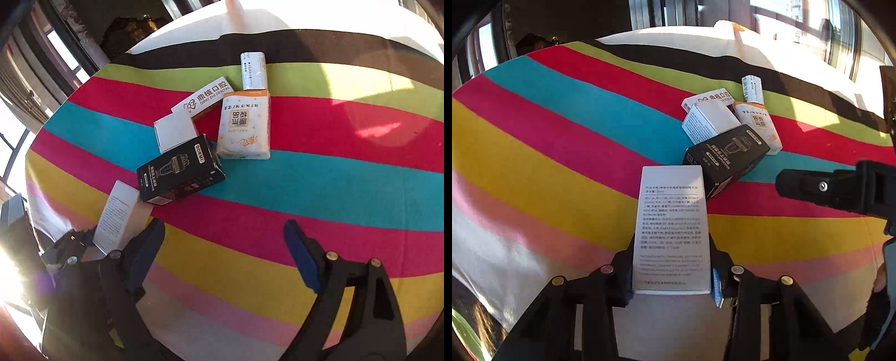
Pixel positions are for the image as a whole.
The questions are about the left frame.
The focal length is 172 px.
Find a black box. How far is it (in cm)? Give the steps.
Location: (180, 172)
Endpoints: (167, 150), (186, 196)
Span in the image = sqrt((186 - 167)^2 + (196 - 150)^2) = 50 px
Real span ≈ 4.8 cm
Depth = focal length * real span / span in the image = 172 * 4.8 / 50 = 16.5 cm
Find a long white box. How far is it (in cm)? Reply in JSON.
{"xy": [117, 217], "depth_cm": 15.1}
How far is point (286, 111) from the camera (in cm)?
17.0
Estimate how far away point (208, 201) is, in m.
0.166
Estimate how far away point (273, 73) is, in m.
0.169
